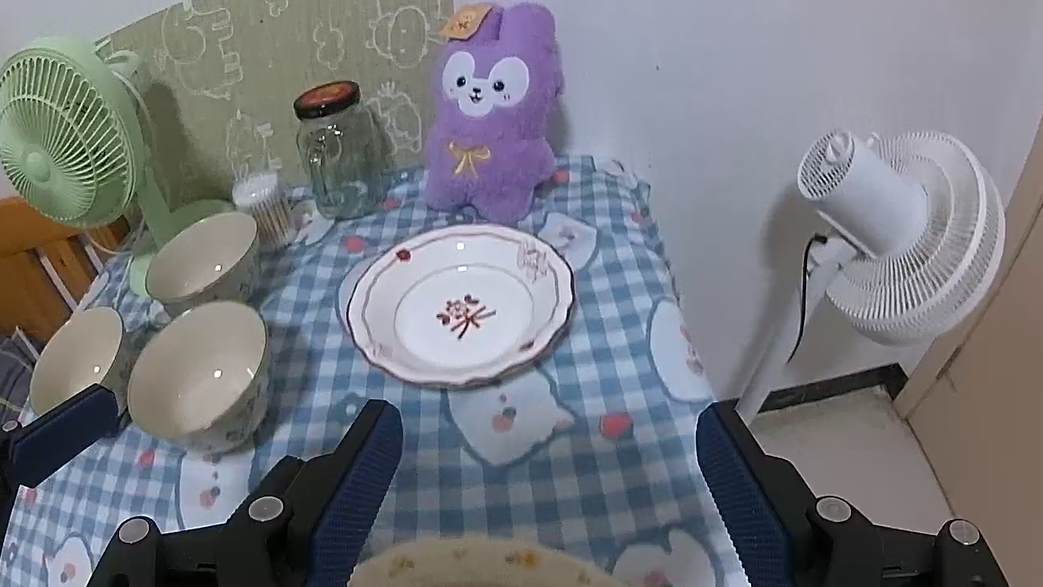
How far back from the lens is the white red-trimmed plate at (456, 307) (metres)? Depth: 0.403 m.
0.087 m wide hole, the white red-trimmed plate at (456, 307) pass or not no
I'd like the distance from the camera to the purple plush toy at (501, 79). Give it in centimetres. About 43.9 cm from the camera.
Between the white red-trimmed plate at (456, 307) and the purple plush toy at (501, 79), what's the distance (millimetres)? Estimated: 217 mm.
